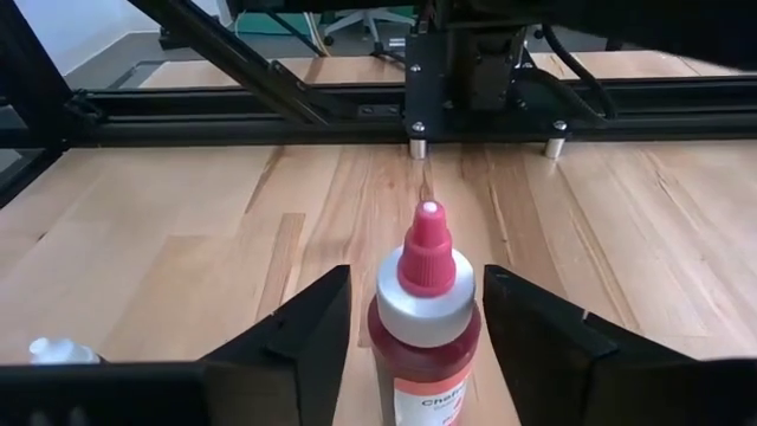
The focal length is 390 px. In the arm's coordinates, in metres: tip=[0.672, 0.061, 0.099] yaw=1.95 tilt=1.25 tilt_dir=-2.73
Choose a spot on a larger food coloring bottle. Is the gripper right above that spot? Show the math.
Larger food coloring bottle: pixel (422, 337)
Going straight down, the gripper lands at: (423, 281)
Offset right in the image ≈ -0.001 m
Offset up in the image ≈ -0.014 m
Image right, in the arm's axes = (cos(yaw), sin(yaw)) = (cos(1.95), sin(1.95)) = (-0.370, 0.929)
Image up, in the arm's axes = (-sin(yaw), cos(yaw)) = (-0.929, -0.370)
Move = offset right × image right + offset up × image up = -0.001 × (-0.370, 0.929) + (-0.014) × (-0.929, -0.370) = (0.013, 0.004) m
Target = tip + move = (0.672, 0.061) + (0.013, 0.004) = (0.685, 0.065) m
Length of the move = √(0.013² + 0.004²) = 0.014 m
Lined up (within 0.02 m)? 0.014 < 0.02, so yes
